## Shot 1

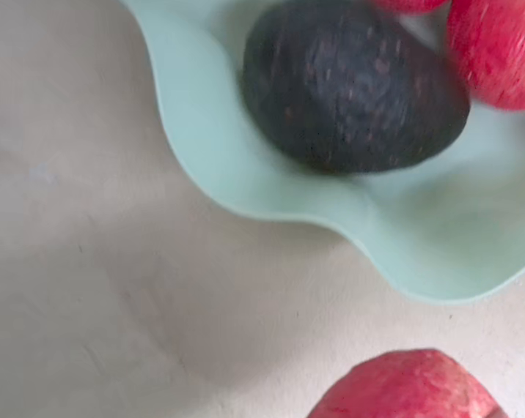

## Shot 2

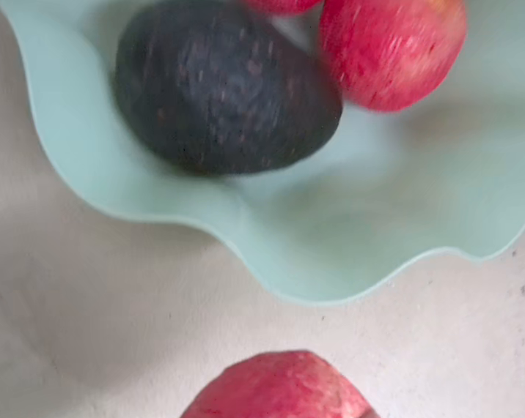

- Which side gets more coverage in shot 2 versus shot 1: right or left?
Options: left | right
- right
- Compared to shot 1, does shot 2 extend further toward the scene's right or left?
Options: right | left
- right
